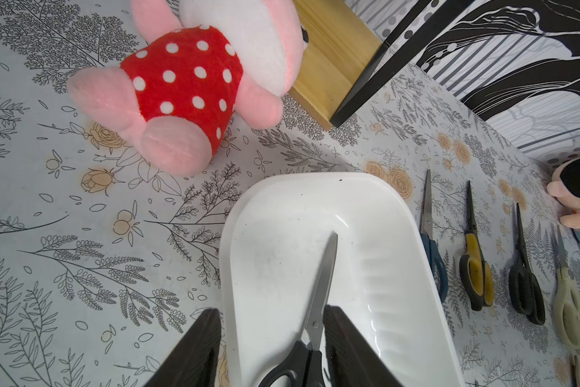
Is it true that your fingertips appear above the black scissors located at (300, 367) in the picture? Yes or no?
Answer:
Yes
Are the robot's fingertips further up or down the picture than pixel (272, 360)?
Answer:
Up
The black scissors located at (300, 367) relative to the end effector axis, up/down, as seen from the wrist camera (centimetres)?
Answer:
Down 10.6 cm
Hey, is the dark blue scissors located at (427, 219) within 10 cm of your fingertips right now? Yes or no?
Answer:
No
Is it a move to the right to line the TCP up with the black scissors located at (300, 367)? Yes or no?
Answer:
Yes
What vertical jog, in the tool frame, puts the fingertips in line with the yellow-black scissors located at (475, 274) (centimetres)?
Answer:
Down 12.3 cm
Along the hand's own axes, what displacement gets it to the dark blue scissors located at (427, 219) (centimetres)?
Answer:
Right 19.8 cm, down 6.6 cm, forward 17.0 cm
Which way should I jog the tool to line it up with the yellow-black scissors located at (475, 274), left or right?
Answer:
Right
